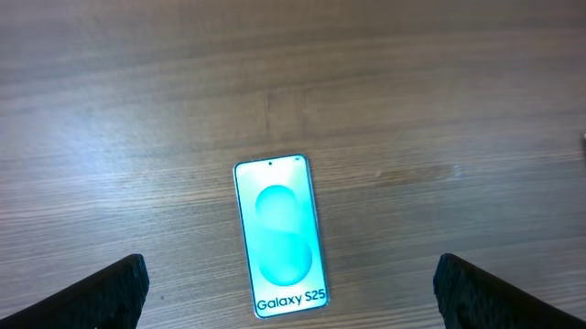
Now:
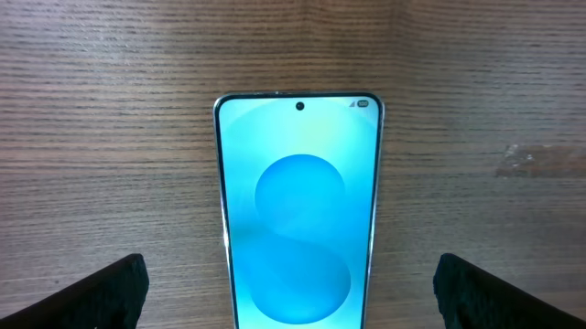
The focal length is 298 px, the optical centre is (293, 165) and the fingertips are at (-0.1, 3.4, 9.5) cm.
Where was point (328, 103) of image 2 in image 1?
[282, 161]
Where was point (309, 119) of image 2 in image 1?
[275, 168]
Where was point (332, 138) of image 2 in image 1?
[287, 176]
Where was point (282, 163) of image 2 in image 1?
[266, 190]
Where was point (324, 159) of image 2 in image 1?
[285, 186]
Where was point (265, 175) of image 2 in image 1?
[259, 197]
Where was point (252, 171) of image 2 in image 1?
[252, 196]
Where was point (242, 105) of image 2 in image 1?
[245, 165]
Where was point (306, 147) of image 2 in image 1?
[276, 181]
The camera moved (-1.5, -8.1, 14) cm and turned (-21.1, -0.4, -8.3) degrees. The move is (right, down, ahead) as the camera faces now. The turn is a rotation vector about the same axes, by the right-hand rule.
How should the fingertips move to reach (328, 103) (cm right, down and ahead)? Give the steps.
In image 1: (282, 161)
Lens distortion: small
Corrected for the turn = (282, 161) rotated by (21.1, 0.4, 8.3) degrees = (293, 44)
Parallax in y = 44 - 103 = -59 px
Pixels from centre = 44 - 165 = -121 px
Depth = (focal length · move down - pixels from centre · move ahead) / parallax = (298 · (-8.1) - (-121) · 14) / (-59) = (-2413.8 - (-1694)) / (-59) = -719.8 / (-59) = 12.2 cm
Right of the camera = (x - centre x) · depth / focal length = (328 - 293) · 12.2 / 298 = 1.4 cm
Down from the camera = (y - centre y) · depth / focal length = (103 - 165) · 12.2 / 298 = -2.5 cm
From the fingertips = (right, down, depth) - fingertips = (1.4, -2.5, 12.2) - (-0.1, 3.4, 9.5) = (1.5, -5.9, 2.7) cm
Between the fingers? no
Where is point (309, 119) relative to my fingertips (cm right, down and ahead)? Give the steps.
In image 1: (275, 168)
Lens distortion: small
Corrected for the turn = (275, 168) rotated by (21.1, 0.4, 8.3) degrees = (284, 51)
Parallax in y = 51 - 119 = -68 px
Pixels from centre = 51 - 165 = -114 px
Depth = (focal length · move down - pixels from centre · move ahead) / parallax = (298 · (-8.1) - (-114) · 14) / (-68) = (-2413.8 - (-1596)) / (-68) = -817.8 / (-68) = 12.0 cm
Right of the camera = (x - centre x) · depth / focal length = (309 - 293) · 12.0 / 298 = 0.6 cm
Down from the camera = (y - centre y) · depth / focal length = (119 - 165) · 12.0 / 298 = -1.9 cm
From the fingertips = (right, down, depth) - fingertips = (0.6, -1.9, 12.0) - (-0.1, 3.4, 9.5) = (0.7, -5.3, 2.5) cm
Between the fingers? no
